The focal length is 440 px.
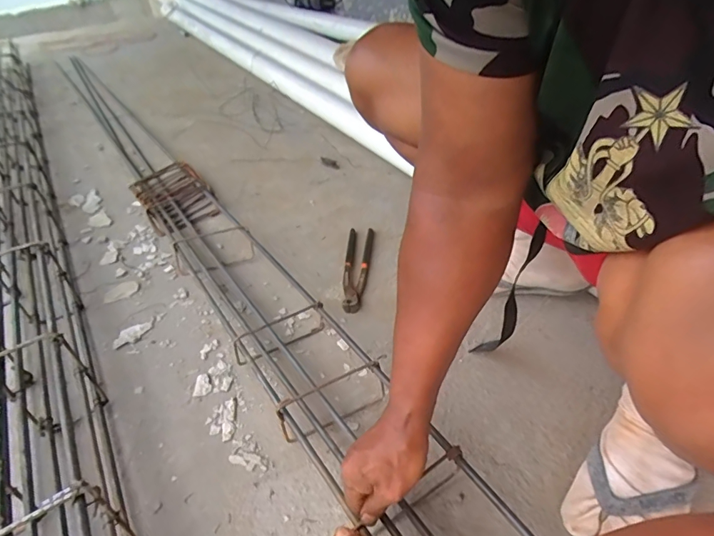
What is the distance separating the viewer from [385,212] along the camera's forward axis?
98.0 centimetres

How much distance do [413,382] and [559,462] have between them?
0.948 ft

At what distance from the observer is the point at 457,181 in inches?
12.54

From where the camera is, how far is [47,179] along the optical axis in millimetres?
1170

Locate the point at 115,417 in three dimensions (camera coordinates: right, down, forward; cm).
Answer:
(-34.2, 21.1, 62.2)

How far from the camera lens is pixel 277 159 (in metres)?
1.185

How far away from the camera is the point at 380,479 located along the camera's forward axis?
0.405 meters

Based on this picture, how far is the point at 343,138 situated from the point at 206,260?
592 millimetres

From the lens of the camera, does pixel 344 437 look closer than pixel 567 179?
No

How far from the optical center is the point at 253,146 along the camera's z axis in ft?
4.209

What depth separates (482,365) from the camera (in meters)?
0.663

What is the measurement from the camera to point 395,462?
0.404 meters

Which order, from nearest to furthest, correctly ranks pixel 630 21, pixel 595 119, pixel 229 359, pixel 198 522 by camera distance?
pixel 630 21 → pixel 595 119 → pixel 198 522 → pixel 229 359

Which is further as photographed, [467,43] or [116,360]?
[116,360]

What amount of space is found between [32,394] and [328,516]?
0.503 metres

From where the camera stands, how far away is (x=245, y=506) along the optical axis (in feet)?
1.723

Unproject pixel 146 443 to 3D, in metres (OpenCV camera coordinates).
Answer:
(-0.285, 0.238, 0.595)

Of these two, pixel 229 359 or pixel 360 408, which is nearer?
pixel 360 408

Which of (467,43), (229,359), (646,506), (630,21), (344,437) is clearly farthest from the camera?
(229,359)

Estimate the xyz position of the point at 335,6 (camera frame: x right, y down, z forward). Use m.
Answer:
(-0.085, -1.054, 1.768)

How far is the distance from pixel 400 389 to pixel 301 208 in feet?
2.245

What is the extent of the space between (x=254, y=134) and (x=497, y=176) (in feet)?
3.766

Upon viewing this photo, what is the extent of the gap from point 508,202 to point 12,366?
2.401ft
